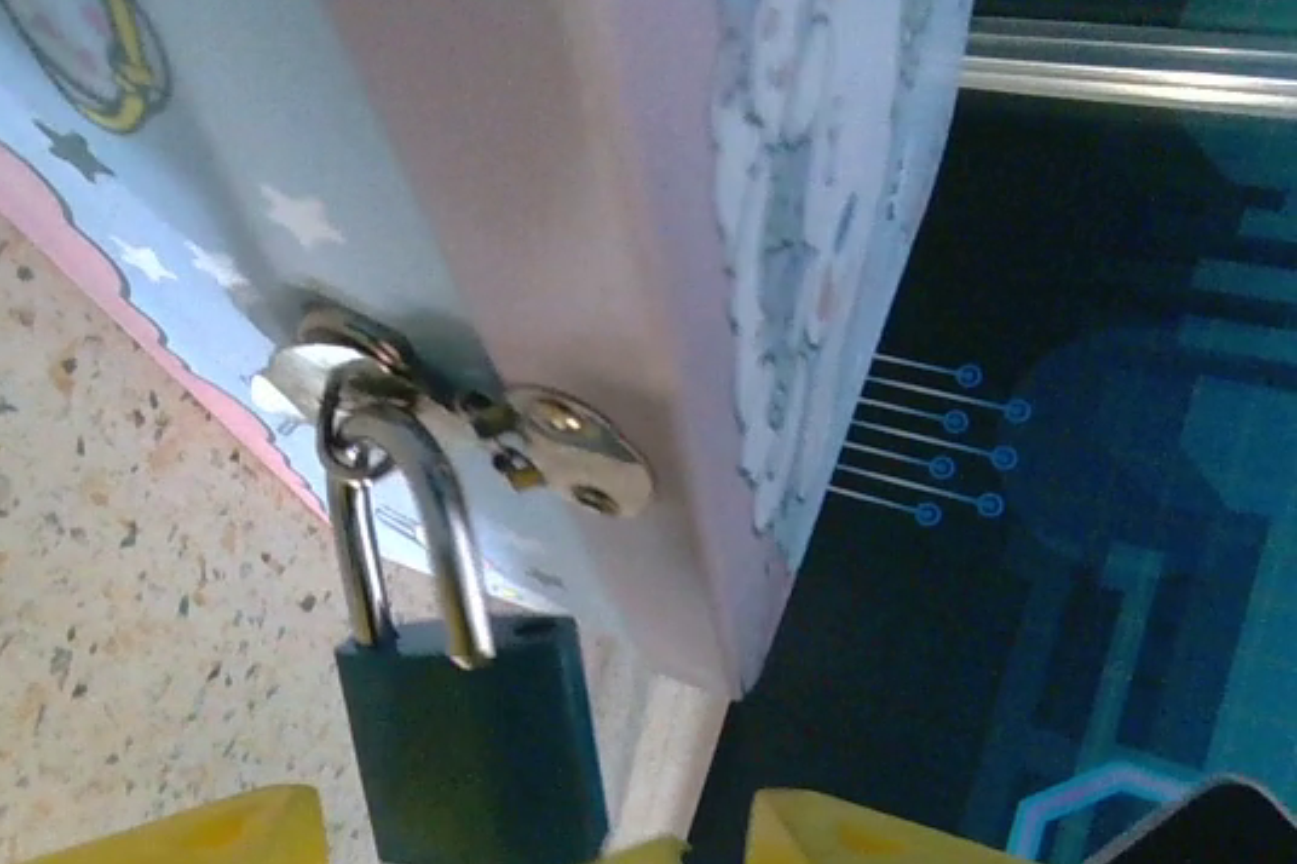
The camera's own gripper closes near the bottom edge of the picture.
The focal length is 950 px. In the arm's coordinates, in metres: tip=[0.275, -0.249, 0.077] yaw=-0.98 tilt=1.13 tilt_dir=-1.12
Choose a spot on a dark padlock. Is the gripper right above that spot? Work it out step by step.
Dark padlock: at (468, 734)
Going straight down, the gripper lands at: (472, 809)
Error right in the image ≈ 0.002 m
Error up in the image ≈ 0.010 m
Image right, in the arm's axes = (cos(yaw), sin(yaw)) = (cos(-0.98), sin(-0.98)) = (0.557, -0.830)
Image up, in the arm's axes = (-sin(yaw), cos(yaw)) = (0.830, 0.557)
Move = error right × image right + error up × image up = 0.002 × (0.557, -0.830) + 0.010 × (0.830, 0.557) = (0.009, 0.004) m
Target = tip + move = (0.275, -0.249) + (0.009, 0.004) = (0.284, -0.245) m
Length of the move = √(0.009² + 0.004²) = 0.010 m
Lined up (within 0.02 m)? 0.010 < 0.02, so yes
